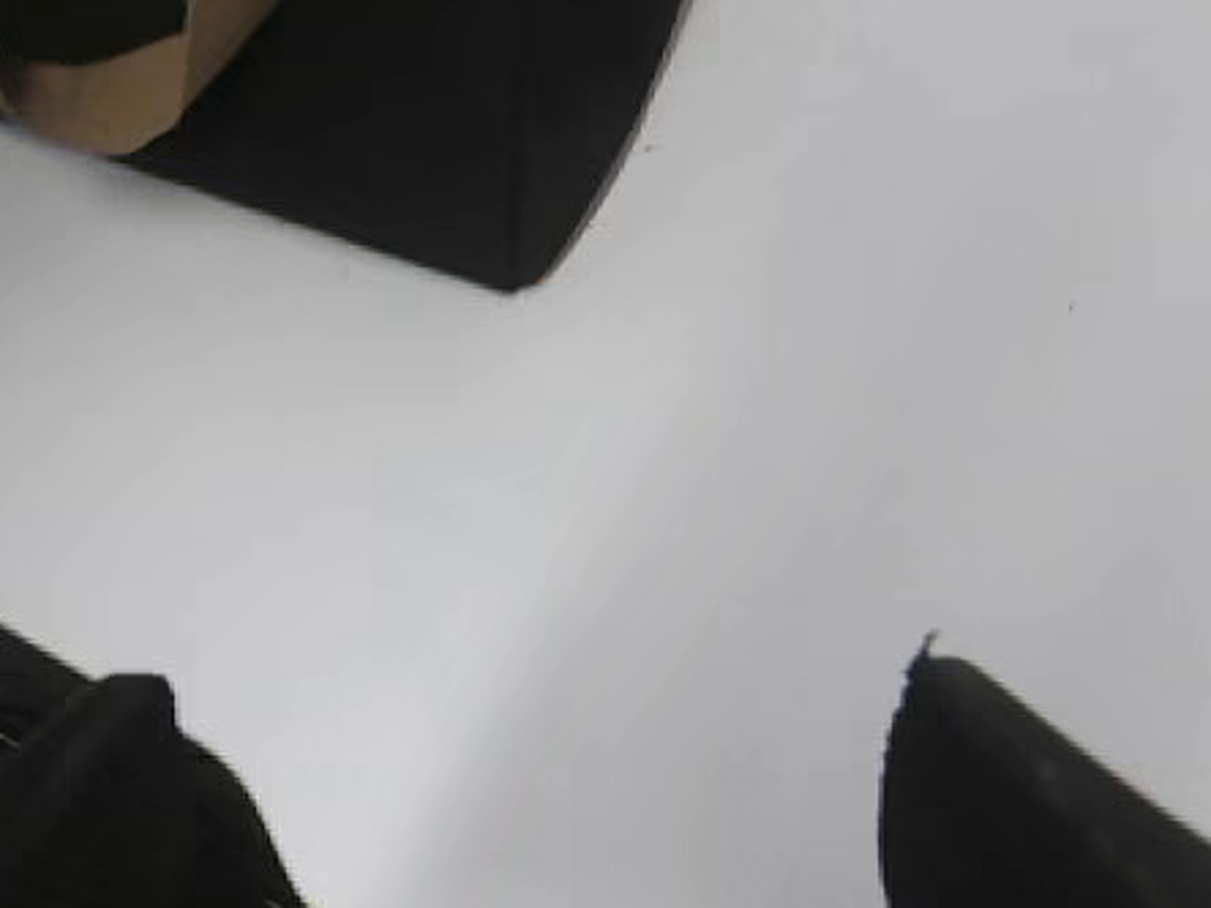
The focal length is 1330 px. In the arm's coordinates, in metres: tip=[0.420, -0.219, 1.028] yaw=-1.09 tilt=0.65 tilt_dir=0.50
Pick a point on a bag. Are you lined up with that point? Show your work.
Bag: pixel (413, 55)
Spot straight below the gripper: (537, 790)
Offset right in the image ≈ -0.027 m
Offset up in the image ≈ 0.166 m
Image right, in the arm's axes = (cos(yaw), sin(yaw)) = (cos(-1.09), sin(-1.09)) = (0.462, -0.887)
Image up, in the arm's axes = (-sin(yaw), cos(yaw)) = (0.887, 0.462)
Move = offset right × image right + offset up × image up = -0.027 × (0.462, -0.887) + 0.166 × (0.887, 0.462) = (0.135, 0.101) m
Target = tip + move = (0.420, -0.219) + (0.135, 0.101) = (0.555, -0.118) m
Distance to move = √(0.135² + 0.101²) = 0.169 m
Lined up (within 0.02 m)? 0.169 ≥ 0.02, so no
